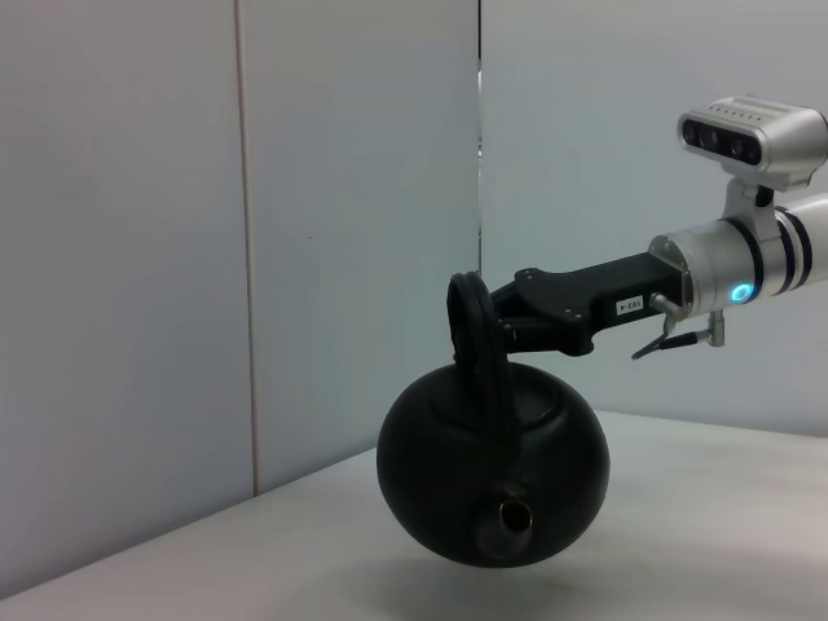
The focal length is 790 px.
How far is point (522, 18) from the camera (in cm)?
89.3
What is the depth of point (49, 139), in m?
0.476
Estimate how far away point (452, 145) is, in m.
0.877
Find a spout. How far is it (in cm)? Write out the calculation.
Pixel: (505, 523)
Opposite edges: (503, 501), (503, 559)
Size in the image = 559 - 501 = 58 px
Actual size ≈ 2.9 cm
Distance from the camera = focal length * actual size / size in the image = 790 * 2.9 / 58 = 39.5 cm
